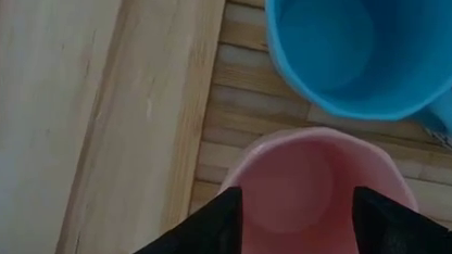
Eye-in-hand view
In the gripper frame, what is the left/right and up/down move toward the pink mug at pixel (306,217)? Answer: right: 0.5in, down: 2.5in
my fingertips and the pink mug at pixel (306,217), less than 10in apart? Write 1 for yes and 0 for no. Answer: 1
